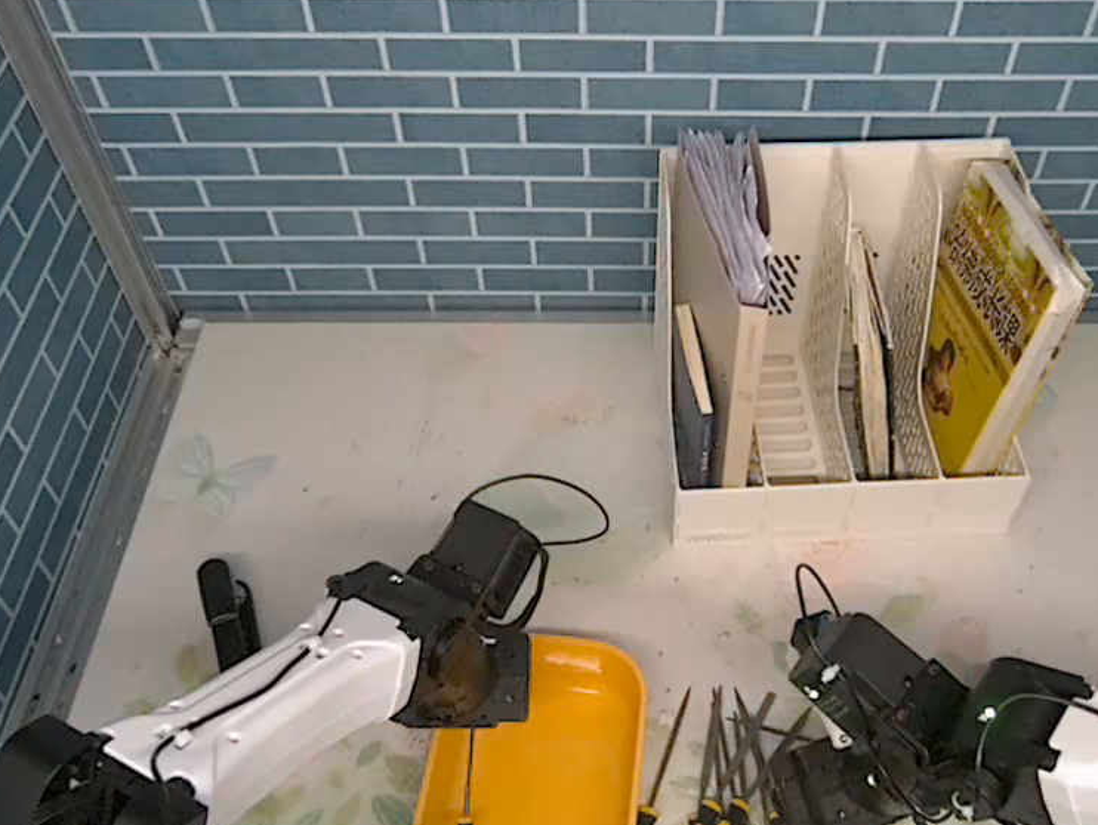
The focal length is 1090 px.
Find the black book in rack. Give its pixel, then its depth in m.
(699, 434), 0.933 m
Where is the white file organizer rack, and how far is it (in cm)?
(836, 359), 103.2 cm
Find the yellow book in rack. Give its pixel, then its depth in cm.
(1009, 295), 94.1 cm
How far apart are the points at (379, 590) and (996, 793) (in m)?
0.362
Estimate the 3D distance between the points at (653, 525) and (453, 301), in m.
0.389
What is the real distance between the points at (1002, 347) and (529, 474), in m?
0.455
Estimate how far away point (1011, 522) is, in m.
1.041
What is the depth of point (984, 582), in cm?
104.1
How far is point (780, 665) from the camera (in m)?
0.968
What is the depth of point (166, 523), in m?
1.061
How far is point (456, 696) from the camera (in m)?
0.739
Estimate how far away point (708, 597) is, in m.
1.005
